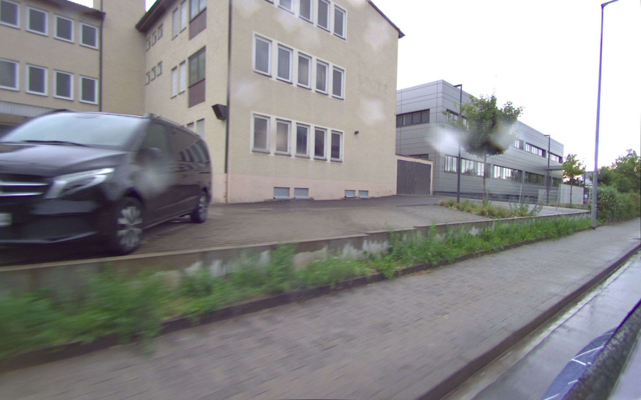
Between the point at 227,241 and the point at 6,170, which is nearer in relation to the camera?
the point at 6,170

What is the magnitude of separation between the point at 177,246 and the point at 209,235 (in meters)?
1.01

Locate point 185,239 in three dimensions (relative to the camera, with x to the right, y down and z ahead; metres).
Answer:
(-2.00, 0.64, 5.06)

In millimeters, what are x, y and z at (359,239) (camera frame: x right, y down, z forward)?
(726, 716, 5636)

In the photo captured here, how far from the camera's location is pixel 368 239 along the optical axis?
579cm

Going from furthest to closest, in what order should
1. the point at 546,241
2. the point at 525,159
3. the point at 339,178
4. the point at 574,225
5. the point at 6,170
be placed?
1. the point at 525,159
2. the point at 339,178
3. the point at 574,225
4. the point at 546,241
5. the point at 6,170

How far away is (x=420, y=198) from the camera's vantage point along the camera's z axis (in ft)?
67.3

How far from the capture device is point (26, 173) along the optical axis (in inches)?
129

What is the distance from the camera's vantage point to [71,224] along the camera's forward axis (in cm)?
329

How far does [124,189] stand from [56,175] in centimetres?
62

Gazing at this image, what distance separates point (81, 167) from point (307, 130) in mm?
14018

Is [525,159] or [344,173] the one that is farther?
[525,159]

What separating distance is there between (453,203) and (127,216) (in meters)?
14.8

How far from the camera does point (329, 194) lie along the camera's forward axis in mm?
18070

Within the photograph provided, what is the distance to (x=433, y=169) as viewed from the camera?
1015 inches

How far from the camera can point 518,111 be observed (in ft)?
43.6

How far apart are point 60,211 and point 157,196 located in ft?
5.04

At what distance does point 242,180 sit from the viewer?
47.2 ft

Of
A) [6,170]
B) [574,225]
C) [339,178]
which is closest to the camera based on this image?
[6,170]

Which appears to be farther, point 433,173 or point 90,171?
point 433,173

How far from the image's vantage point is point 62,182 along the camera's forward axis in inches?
130

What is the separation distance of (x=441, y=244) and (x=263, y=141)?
11035 mm

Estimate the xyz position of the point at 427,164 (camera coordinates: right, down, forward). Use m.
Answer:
(8.39, -2.28, 25.04)
